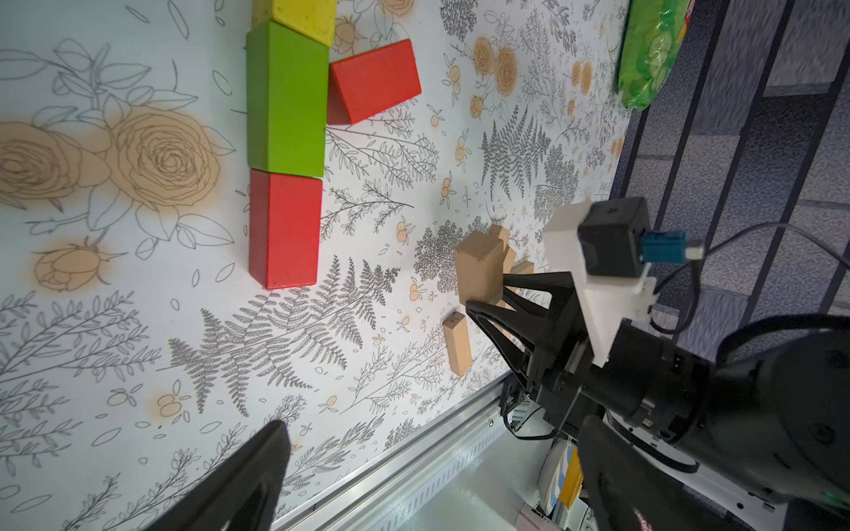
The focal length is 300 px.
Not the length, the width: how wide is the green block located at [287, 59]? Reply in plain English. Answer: Measured across, the green block located at [287, 59] comes to 3.8 centimeters.
